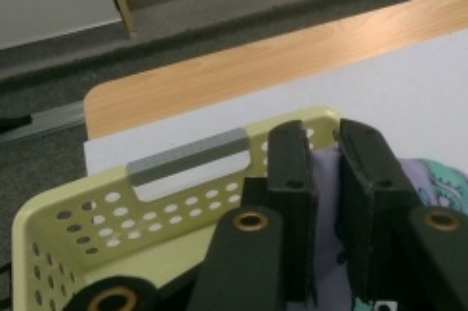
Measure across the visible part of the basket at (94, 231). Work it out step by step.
Physical span ≈ 21.0 cm
Opposite edges: (14, 287), (332, 112)
Span in the image = √((332 − 14)² + (287 − 112)²) = 363 px
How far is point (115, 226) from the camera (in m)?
0.279
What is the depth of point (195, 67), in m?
0.466
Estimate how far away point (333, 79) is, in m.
0.424
